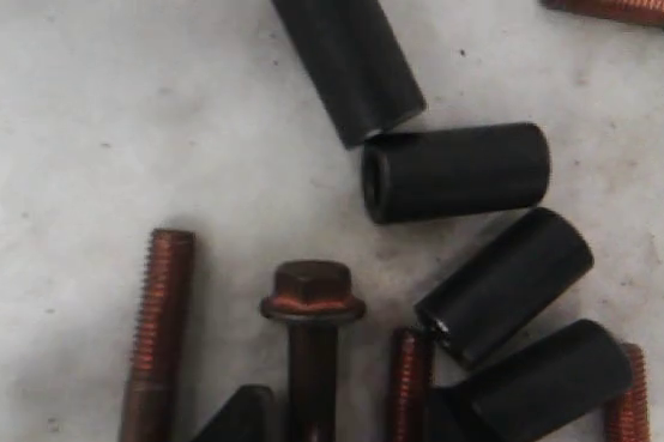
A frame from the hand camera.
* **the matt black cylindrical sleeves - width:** 1.5 centimeters.
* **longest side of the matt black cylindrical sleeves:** 3.4 centimeters.
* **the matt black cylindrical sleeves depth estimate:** 10.1 centimeters.
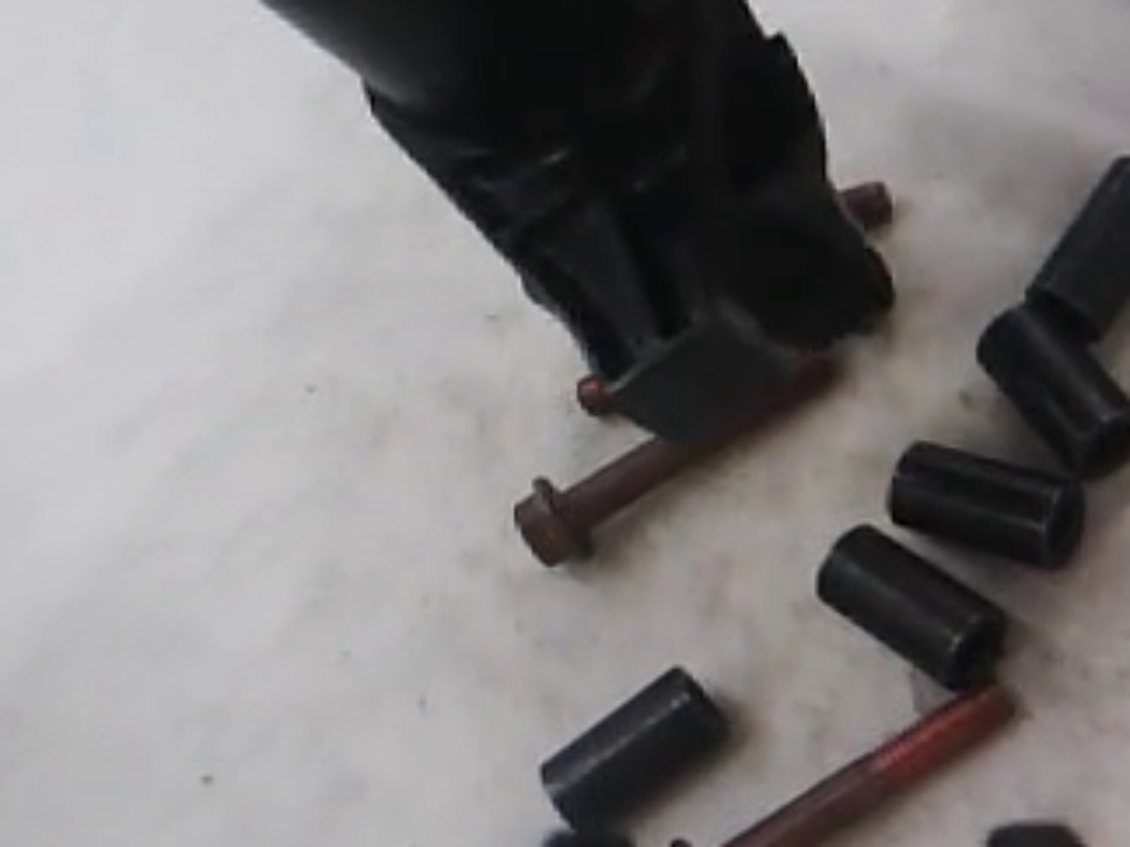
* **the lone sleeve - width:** 1.7 centimeters.
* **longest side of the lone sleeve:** 3.7 centimeters.
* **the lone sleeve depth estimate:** 32.7 centimeters.
